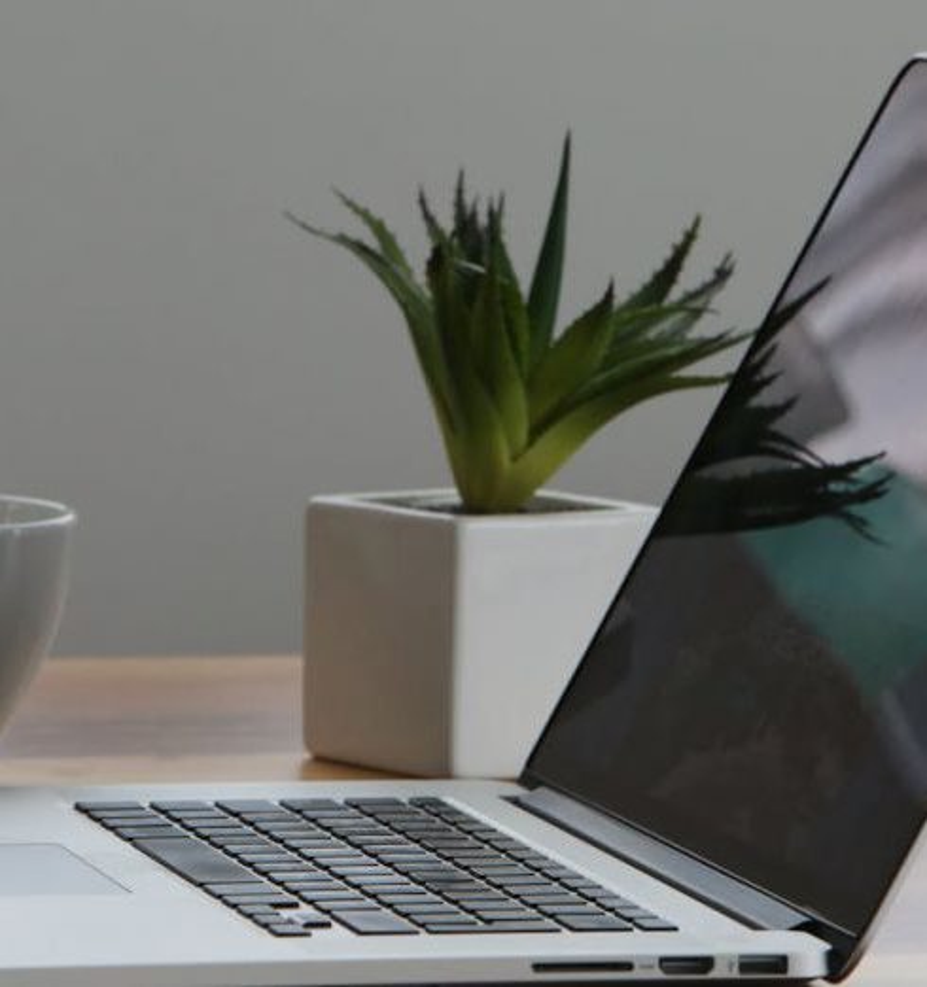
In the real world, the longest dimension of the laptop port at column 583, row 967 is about 0.026 metres.
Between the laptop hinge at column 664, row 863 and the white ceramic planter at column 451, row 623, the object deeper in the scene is the white ceramic planter.
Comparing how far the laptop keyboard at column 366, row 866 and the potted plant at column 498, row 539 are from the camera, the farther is the potted plant.
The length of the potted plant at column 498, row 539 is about 0.226 metres.
